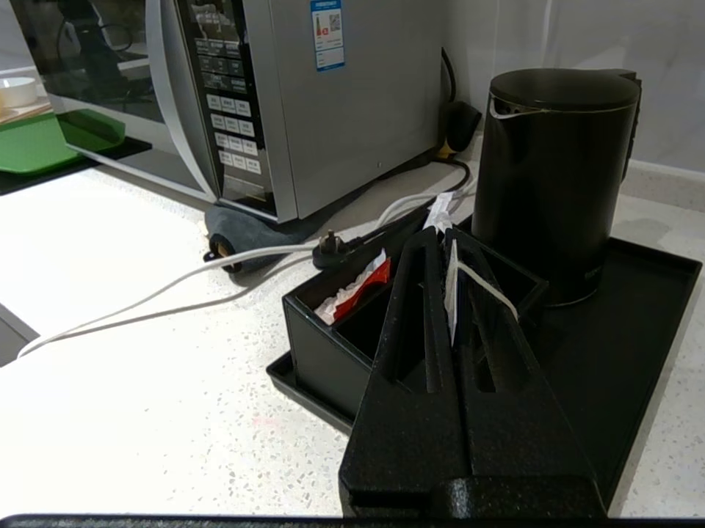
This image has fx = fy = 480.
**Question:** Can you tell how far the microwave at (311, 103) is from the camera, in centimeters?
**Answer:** About 50.0 cm.

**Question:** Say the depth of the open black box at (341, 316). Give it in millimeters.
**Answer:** About 308 mm.

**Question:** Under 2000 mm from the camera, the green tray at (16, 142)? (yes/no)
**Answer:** Yes.

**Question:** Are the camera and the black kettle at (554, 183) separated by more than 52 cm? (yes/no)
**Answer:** No.

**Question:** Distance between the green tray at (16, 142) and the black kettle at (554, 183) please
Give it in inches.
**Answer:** About 34.5 in.

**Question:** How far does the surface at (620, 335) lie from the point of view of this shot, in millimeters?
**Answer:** About 376 mm.

